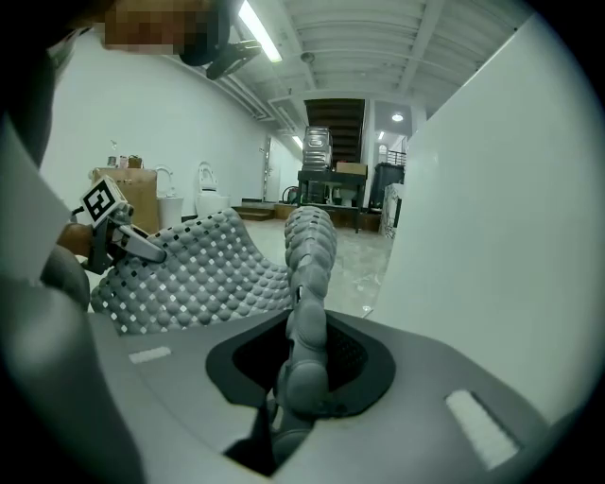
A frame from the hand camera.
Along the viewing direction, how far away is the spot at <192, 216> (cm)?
Close to 175.4 cm.
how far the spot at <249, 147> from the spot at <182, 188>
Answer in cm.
It's about 174.0 cm.
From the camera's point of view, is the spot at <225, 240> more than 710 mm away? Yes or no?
No
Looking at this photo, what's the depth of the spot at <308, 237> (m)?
The depth is 0.115 m.
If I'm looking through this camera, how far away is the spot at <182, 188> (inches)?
Approximately 61.1 in.
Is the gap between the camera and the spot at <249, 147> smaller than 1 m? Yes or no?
No
